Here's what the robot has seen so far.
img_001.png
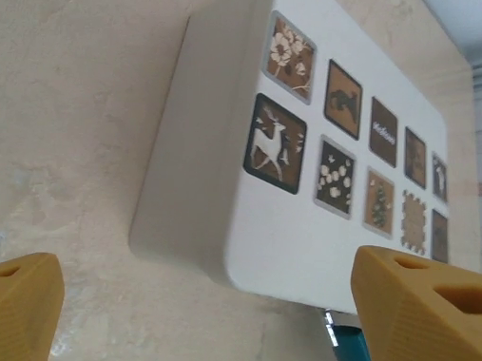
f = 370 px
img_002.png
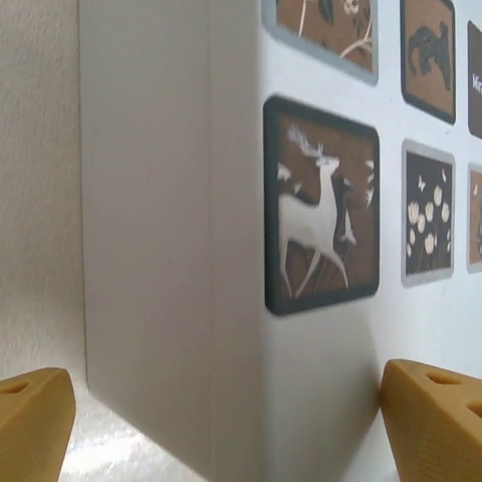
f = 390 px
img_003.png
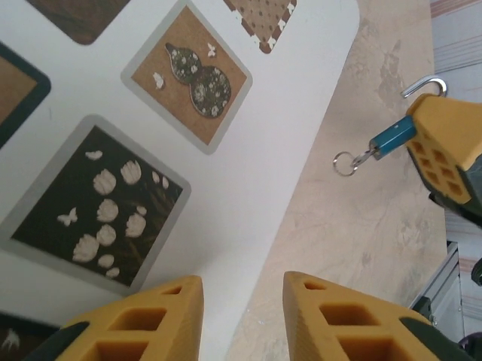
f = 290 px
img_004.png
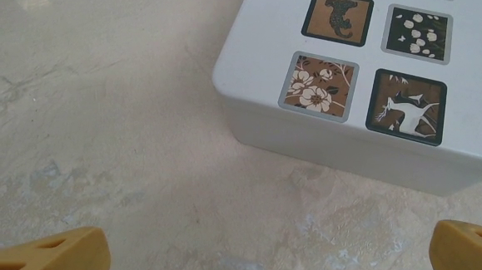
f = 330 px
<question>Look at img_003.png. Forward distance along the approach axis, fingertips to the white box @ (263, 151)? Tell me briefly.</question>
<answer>44 millimeters ahead.</answer>
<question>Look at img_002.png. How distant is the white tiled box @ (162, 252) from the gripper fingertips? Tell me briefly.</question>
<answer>34 millimeters.</answer>
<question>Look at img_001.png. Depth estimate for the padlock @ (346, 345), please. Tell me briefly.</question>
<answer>236 millimeters, roughly.</answer>
